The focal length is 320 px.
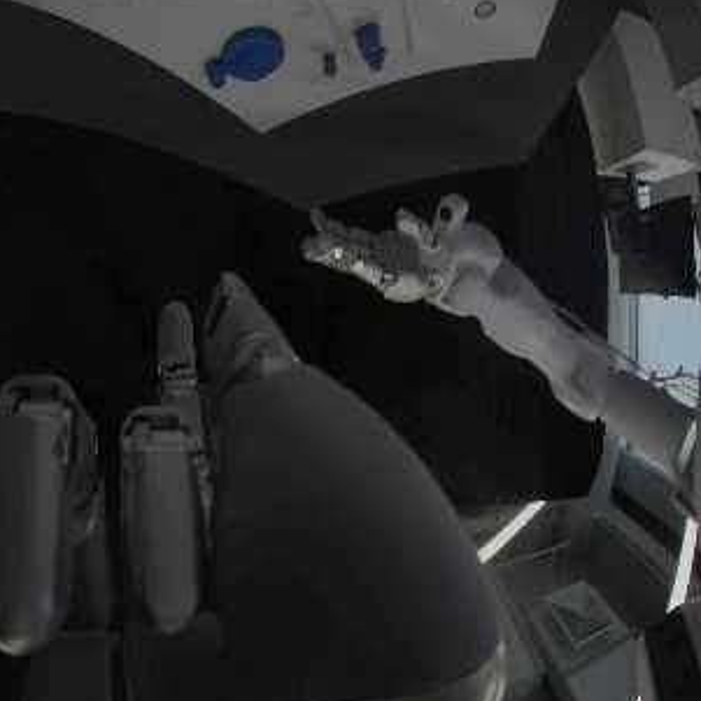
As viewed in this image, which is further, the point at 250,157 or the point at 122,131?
the point at 250,157

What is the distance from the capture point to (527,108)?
0.44 m

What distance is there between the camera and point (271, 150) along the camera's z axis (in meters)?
0.48

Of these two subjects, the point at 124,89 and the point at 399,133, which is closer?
the point at 124,89

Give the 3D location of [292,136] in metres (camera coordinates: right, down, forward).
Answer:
(-0.082, -0.277, 0.459)

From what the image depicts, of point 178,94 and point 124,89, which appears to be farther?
point 178,94

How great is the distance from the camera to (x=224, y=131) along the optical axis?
0.39m

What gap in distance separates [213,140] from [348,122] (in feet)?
0.68

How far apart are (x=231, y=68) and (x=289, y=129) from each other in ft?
0.62

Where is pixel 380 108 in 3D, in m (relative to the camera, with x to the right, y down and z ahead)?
(0.056, -0.291, 0.431)

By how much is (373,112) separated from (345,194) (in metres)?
0.38

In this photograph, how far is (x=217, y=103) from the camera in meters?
0.33

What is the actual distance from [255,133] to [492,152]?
0.51 metres

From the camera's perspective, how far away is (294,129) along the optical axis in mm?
441

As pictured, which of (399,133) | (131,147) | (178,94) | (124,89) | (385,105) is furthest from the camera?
(399,133)

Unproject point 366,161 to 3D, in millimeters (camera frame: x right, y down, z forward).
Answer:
(43, -314, 622)

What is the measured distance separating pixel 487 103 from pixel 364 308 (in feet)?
1.92

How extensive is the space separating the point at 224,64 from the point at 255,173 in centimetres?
31.3

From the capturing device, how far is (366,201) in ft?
3.01

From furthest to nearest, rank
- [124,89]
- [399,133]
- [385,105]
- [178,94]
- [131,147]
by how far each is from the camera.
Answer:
1. [399,133]
2. [385,105]
3. [131,147]
4. [178,94]
5. [124,89]

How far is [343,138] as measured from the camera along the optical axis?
1.654 ft

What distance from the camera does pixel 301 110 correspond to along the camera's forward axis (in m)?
0.39

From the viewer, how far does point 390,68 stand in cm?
33.3
